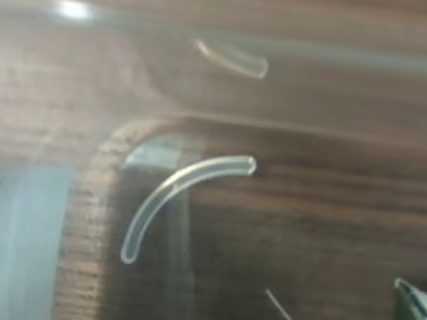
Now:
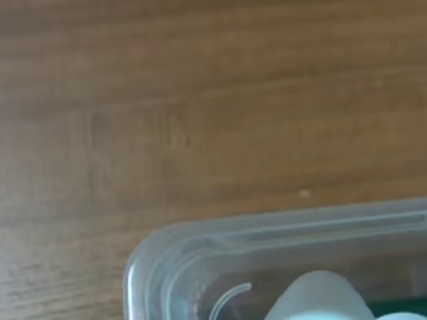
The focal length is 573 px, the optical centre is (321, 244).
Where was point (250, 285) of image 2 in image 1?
[255, 164]
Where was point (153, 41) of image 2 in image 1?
out of view
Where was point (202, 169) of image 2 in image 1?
out of view
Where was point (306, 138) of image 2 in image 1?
out of view
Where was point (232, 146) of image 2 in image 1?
out of view
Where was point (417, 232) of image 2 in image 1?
out of view
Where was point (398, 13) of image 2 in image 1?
out of view
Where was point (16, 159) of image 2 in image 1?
out of view
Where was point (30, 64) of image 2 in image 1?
out of view
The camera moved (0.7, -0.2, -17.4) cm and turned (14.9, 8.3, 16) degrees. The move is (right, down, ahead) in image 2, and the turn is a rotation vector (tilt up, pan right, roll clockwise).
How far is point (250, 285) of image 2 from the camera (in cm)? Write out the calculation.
In image 1: (255, 164)
Lens distortion: small
With the camera's turn undone = (255, 164) rotated by (-14.9, -8.3, -16) degrees = (170, 346)
Parallax in x = 170 − 250 = -80 px
Pixels from centre = 170 − 321 = -151 px
Depth = (focal length × move right − pixels from centre × move ahead) ÷ parallax = (573 × 0.7 − (-151) × (-17.4)) ÷ (-80) = (401.1 − 2627.4) ÷ (-80) = -2226.3 ÷ (-80) = 27.8 cm
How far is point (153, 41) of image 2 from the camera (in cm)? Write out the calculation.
In image 1: out of view, so can't triangulate
Depth ≈ 29.1 cm
